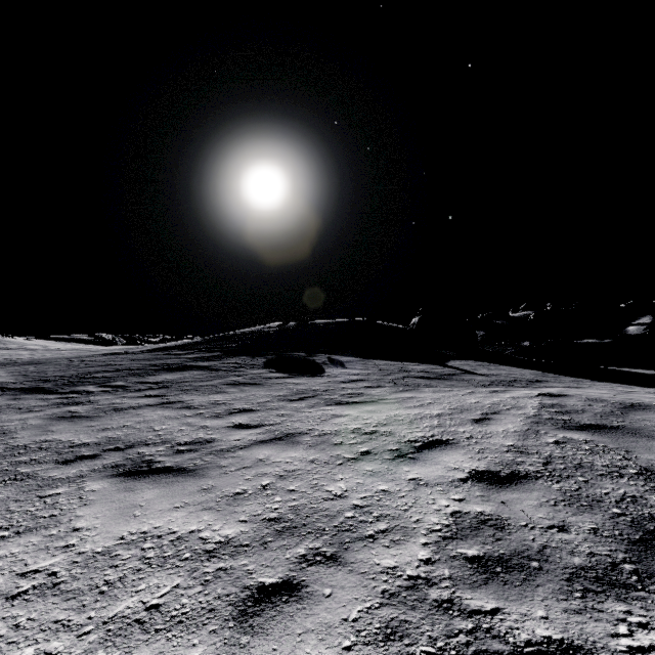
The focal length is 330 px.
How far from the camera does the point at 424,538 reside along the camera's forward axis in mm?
2324

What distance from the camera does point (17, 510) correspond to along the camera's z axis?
326 cm

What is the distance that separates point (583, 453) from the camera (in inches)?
144

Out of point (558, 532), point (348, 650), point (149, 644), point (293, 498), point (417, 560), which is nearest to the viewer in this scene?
point (348, 650)

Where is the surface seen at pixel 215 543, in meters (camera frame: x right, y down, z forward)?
(-0.84, 1.63, 2.46)

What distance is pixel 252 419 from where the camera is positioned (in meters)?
6.28

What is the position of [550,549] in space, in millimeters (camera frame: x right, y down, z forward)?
(1492, 1485, 2195)

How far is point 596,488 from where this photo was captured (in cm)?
293

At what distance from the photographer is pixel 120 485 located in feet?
12.1

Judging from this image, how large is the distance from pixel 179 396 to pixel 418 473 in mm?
6959

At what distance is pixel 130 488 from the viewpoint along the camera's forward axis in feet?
11.8

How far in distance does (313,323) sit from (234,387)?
1366 centimetres

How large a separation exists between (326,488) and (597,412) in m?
4.63

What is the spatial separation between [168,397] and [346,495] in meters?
6.82

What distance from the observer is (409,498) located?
9.46 ft

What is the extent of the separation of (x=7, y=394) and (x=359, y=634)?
453 inches

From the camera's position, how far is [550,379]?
35.4 ft

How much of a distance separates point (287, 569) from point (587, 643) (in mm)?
1589

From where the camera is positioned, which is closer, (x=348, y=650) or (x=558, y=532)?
(x=348, y=650)

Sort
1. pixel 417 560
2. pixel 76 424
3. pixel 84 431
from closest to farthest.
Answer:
pixel 417 560, pixel 84 431, pixel 76 424

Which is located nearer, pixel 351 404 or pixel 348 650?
pixel 348 650

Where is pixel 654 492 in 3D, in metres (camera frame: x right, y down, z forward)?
(2.84, 1.44, 2.85)

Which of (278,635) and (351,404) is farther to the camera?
(351,404)
